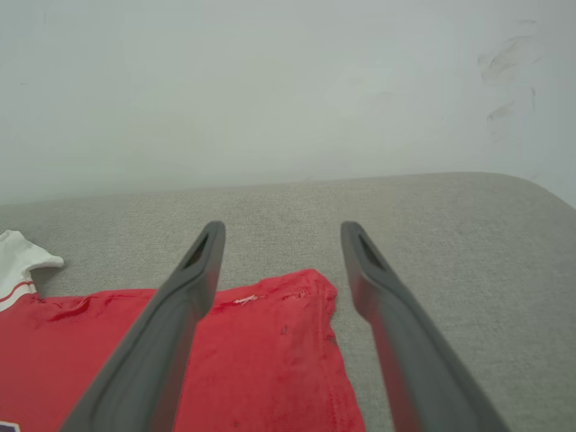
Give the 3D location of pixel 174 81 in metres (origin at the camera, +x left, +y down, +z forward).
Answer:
(0.196, -0.233, 0.497)

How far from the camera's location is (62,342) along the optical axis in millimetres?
226

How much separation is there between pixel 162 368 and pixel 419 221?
0.314 metres

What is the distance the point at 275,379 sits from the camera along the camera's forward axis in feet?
0.620

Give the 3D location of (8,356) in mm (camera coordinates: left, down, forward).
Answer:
(224, 113, 218)

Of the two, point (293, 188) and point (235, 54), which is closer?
point (293, 188)

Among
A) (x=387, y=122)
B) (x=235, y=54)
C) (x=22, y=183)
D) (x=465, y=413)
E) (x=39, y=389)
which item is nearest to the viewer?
(x=465, y=413)

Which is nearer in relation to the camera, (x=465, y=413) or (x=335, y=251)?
(x=465, y=413)

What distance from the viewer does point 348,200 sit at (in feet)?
1.229

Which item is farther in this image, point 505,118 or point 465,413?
point 505,118

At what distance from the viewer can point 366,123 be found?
539 millimetres

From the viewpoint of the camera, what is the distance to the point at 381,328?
0.242 ft

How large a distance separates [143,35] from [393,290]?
55.6 centimetres

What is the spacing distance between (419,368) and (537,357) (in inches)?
8.18

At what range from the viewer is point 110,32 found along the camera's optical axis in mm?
453

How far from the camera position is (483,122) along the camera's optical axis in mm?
535

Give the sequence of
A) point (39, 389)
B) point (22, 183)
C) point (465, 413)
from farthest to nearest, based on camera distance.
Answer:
point (22, 183), point (39, 389), point (465, 413)

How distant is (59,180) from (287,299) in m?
0.655

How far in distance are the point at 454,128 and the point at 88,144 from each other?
0.708 meters

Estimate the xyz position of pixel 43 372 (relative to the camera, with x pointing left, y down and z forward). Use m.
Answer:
(0.183, 0.118, 0.207)

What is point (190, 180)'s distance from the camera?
0.610 m

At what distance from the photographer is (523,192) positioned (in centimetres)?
36.7

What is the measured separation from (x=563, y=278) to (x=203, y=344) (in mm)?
303
